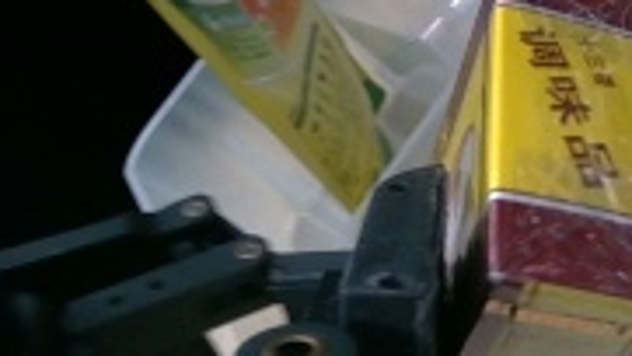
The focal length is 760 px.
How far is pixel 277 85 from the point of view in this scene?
0.901 feet

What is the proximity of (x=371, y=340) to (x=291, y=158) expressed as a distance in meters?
0.348

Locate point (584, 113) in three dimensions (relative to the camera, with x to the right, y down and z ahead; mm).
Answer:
(33, -8, 88)

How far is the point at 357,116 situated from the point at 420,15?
0.394 ft

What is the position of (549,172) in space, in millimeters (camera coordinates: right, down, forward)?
(26, -1, 82)

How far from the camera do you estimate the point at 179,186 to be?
0.386 metres

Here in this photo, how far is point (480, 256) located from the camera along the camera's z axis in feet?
0.254

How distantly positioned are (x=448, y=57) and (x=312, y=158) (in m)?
0.152

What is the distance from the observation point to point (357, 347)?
73 mm

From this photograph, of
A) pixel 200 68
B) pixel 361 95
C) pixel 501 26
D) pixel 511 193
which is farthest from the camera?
pixel 200 68

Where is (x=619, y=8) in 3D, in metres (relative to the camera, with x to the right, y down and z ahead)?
(0.048, -0.027, 0.114)

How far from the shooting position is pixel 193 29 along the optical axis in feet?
0.816

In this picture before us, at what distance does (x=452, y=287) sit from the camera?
0.280 ft

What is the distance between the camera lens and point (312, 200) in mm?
424

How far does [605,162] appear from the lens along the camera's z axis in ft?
0.273

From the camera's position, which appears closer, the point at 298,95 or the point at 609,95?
the point at 609,95

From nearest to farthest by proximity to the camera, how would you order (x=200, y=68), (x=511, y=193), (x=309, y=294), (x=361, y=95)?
(x=511, y=193), (x=309, y=294), (x=361, y=95), (x=200, y=68)

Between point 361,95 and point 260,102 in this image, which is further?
point 361,95

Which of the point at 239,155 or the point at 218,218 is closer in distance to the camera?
the point at 218,218

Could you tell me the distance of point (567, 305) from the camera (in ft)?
0.241

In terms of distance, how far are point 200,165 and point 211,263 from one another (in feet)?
0.667

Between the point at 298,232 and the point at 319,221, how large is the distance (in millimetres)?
14
